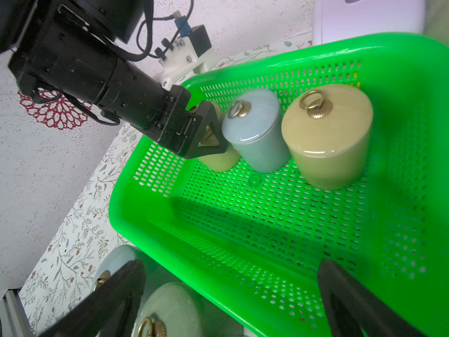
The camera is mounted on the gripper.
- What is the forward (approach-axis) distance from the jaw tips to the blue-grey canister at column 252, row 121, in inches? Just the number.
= 6.4
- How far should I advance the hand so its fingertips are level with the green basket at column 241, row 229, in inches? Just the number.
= 5.5
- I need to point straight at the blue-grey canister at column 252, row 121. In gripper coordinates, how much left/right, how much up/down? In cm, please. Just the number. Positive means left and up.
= -2.5, 3.1
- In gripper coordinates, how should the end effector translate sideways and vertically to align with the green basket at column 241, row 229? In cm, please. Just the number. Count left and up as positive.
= -1.4, -10.9
